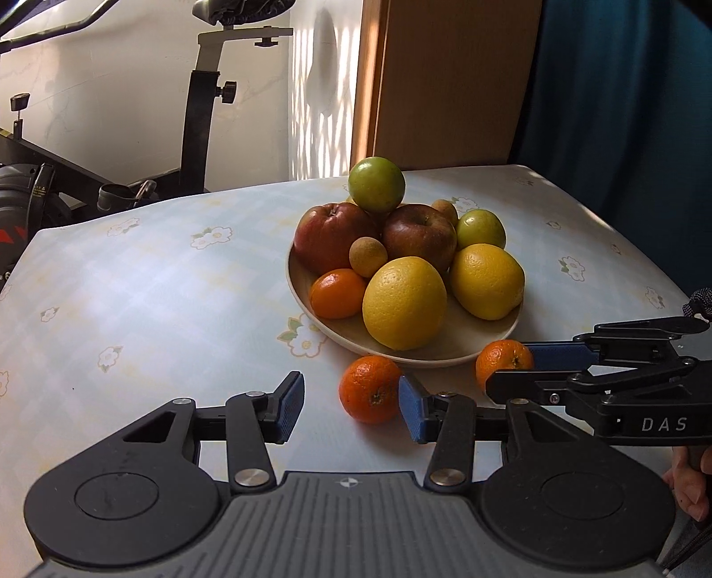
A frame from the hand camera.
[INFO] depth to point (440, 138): 49.1 centimeters
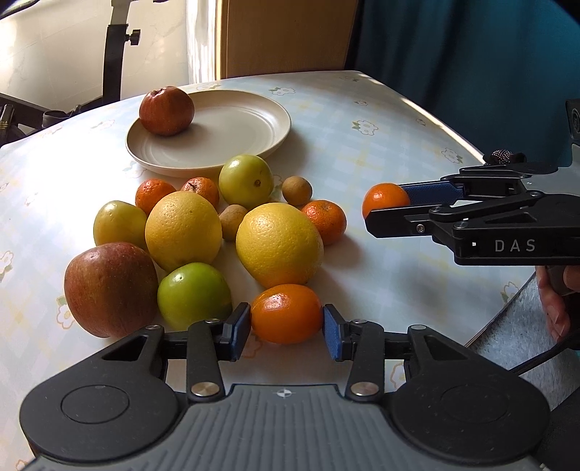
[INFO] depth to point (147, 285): 14.4 centimeters
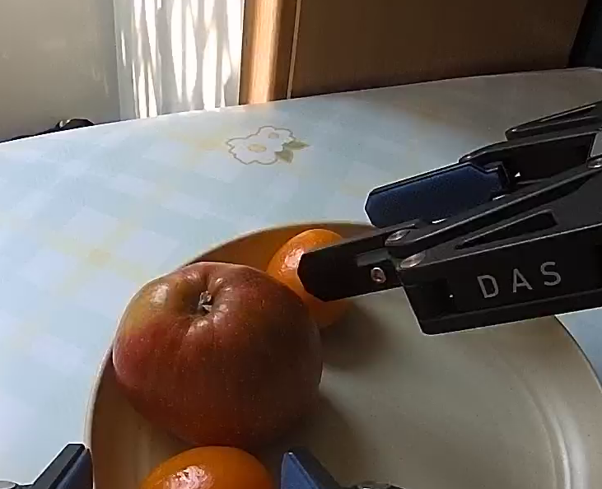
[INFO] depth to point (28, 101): 96.1 centimeters
